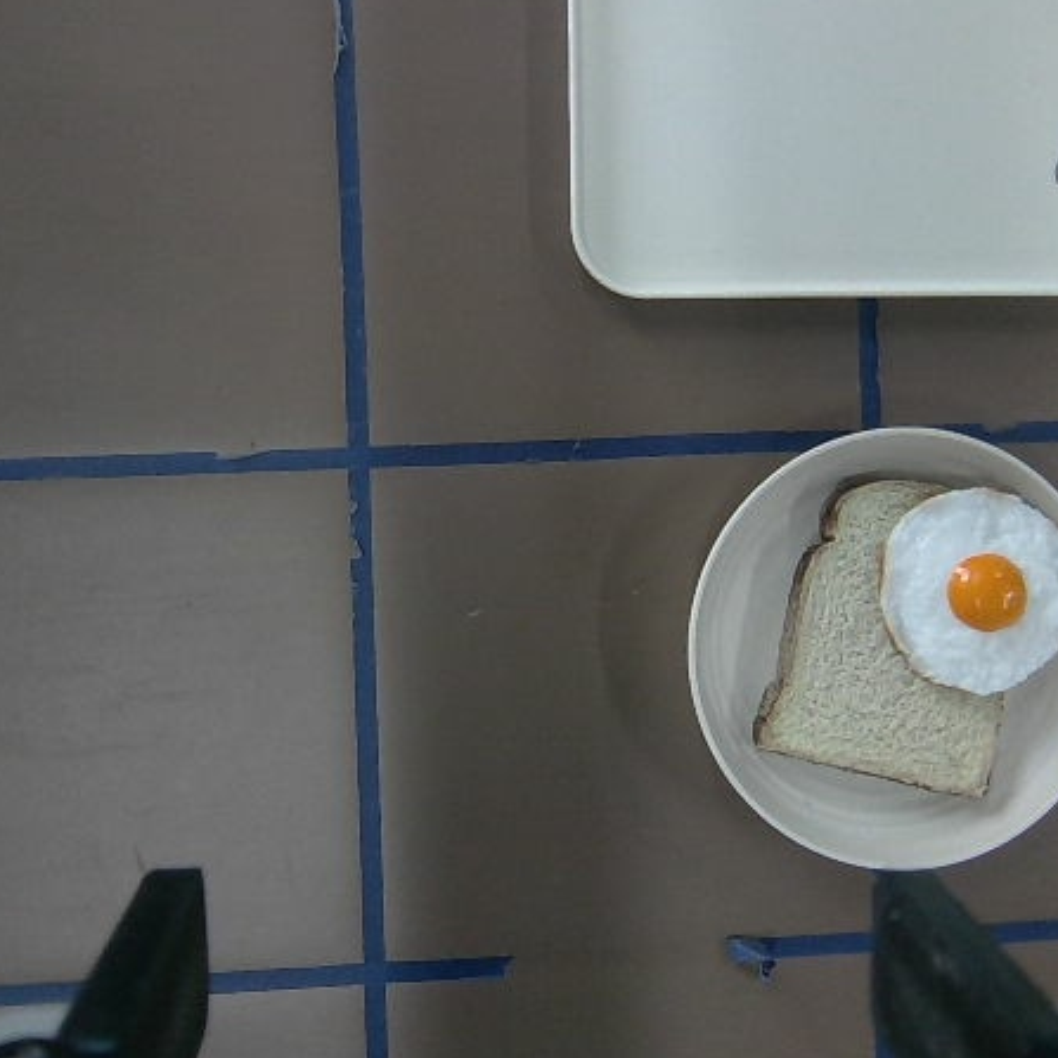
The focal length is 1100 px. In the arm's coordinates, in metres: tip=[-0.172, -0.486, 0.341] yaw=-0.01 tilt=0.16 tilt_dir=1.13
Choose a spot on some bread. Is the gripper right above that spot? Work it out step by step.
Bread: at (848, 706)
Going straight down, the gripper lands at: (433, 651)
Gap right in the picture ≈ 0.184 m
Gap up in the picture ≈ -0.028 m
Picture right, in the arm's axes = (cos(yaw), sin(yaw)) = (cos(-0.01), sin(-0.01)) = (1.000, -0.010)
Picture up, in the arm's axes = (-sin(yaw), cos(yaw)) = (0.010, 1.000)
Move = gap right · picture right + gap up · picture up = 0.184 · (1.000, -0.010) + (-0.028) · (0.010, 1.000) = (0.184, -0.030) m
Target = tip + move = (-0.172, -0.486) + (0.184, -0.030) = (0.012, -0.516) m
Length of the move = √(0.184² + (-0.030)²) = 0.186 m
Lined up (within 0.02 m)? 0.186 ≥ 0.02, so no
